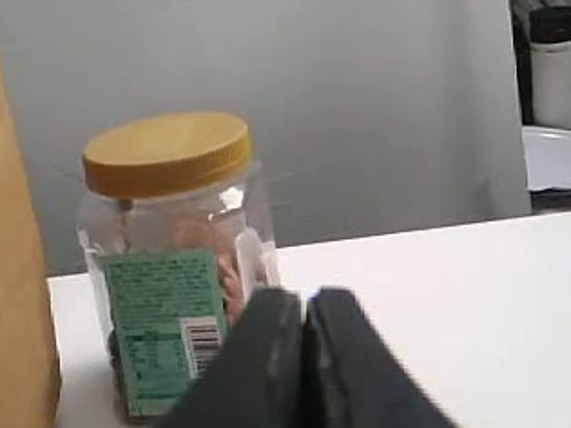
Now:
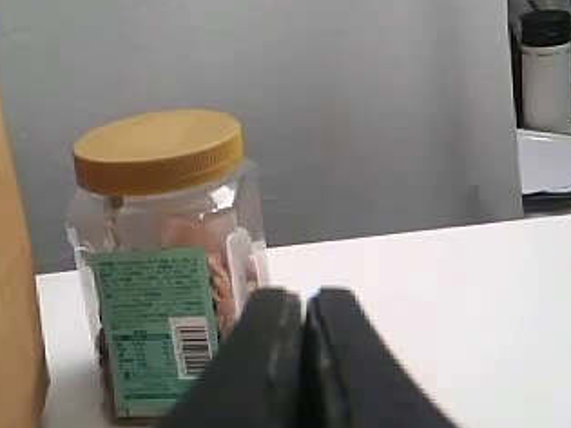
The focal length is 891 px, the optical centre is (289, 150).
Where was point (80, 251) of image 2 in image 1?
[91, 253]
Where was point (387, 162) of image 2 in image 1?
[395, 161]
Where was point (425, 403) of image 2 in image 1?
on the gripper
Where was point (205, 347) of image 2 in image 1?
[215, 346]
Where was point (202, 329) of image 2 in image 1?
[212, 328]
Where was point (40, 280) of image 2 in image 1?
[52, 282]
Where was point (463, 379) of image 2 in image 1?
[472, 376]
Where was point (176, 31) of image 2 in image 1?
[184, 34]
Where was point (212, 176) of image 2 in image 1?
[221, 177]
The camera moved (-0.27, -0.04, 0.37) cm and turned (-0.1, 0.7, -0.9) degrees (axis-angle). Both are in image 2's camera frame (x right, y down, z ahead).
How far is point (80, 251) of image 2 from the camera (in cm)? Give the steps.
In image 1: (91, 253)
Lens distortion: small
Without the rotation = (91, 253) rotated by (0.1, -0.7, 0.9) degrees = (78, 248)
Shift in y = 248 − 251 = -3 px, too small to triangulate
Depth by eye ≈ 49.0 cm
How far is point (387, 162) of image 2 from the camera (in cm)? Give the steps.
In image 1: (395, 161)
Lens distortion: small
Without the rotation = (395, 161) rotated by (0.1, -0.7, 0.9) degrees = (384, 161)
Shift in x = 384 − 387 = -3 px, too small to triangulate
Depth by eye ≈ 91.8 cm
